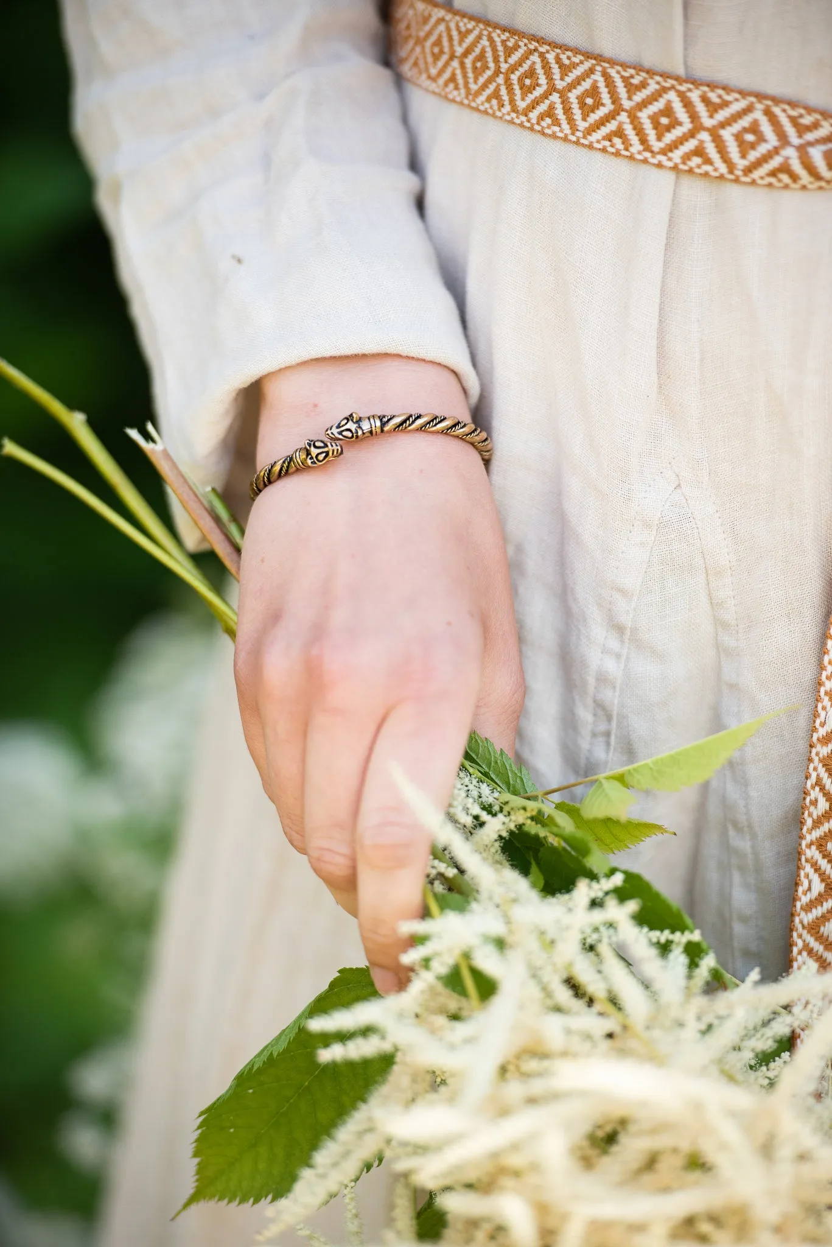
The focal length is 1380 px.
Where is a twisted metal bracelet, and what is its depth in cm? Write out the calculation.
Position in the image: (368, 429)
Edge pixels: (258, 472), (483, 429)
Apparent size = √((483 - 258)² + (472 - 429)²) = 229 px
True size ≈ 6.3 cm
Distance = focal length · true size / apparent size = 1380 · 6.3 / 229 = 38.0 cm
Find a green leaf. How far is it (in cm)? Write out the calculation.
Position in the image: (282, 1106)
Edge pixels: (187, 1206), (374, 989)
Apparent size = √((374 - 187)² + (1206 - 989)²) = 286 px
True size ≈ 7.3 cm
Distance = focal length · true size / apparent size = 1380 · 7.3 / 286 = 35.2 cm
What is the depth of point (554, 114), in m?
0.394
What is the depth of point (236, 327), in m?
0.425
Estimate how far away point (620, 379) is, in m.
0.402
